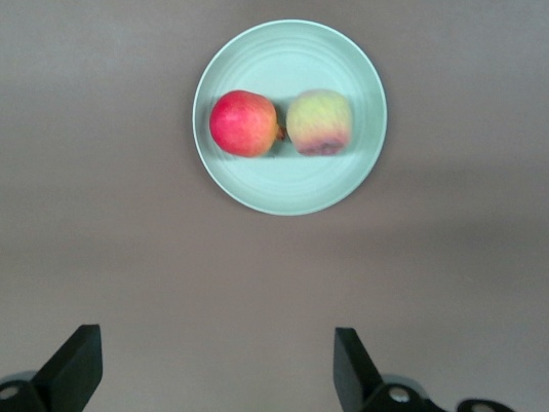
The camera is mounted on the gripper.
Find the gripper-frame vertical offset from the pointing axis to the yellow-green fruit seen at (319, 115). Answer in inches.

4.3 inches up.

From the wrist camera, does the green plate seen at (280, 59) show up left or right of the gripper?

Right.

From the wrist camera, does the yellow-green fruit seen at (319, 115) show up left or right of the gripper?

Right.

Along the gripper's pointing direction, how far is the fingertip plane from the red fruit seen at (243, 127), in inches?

10.5 inches.

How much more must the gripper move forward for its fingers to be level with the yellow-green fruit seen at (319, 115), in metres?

0.252 metres.

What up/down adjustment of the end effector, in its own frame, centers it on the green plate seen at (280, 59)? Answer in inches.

7.1 inches up.

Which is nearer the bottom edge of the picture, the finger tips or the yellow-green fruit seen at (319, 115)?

The finger tips.

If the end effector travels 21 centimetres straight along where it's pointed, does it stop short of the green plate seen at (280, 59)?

Yes.

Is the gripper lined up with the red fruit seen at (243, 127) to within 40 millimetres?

No.

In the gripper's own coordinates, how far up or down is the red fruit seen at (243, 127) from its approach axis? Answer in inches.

3.8 inches up.

